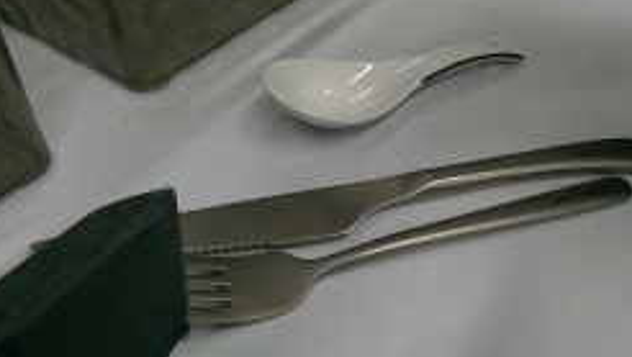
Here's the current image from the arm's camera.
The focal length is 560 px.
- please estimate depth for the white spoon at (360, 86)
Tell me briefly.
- The camera sees the white spoon at (360, 86) at a depth of 0.238 meters.
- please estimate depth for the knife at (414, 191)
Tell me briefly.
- The camera sees the knife at (414, 191) at a depth of 0.203 meters.
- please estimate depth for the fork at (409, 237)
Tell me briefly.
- The camera sees the fork at (409, 237) at a depth of 0.190 meters.
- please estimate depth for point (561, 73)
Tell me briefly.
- The camera sees point (561, 73) at a depth of 0.260 meters.
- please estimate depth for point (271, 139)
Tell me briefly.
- The camera sees point (271, 139) at a depth of 0.226 meters.
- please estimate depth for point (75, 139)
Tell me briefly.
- The camera sees point (75, 139) at a depth of 0.225 meters.
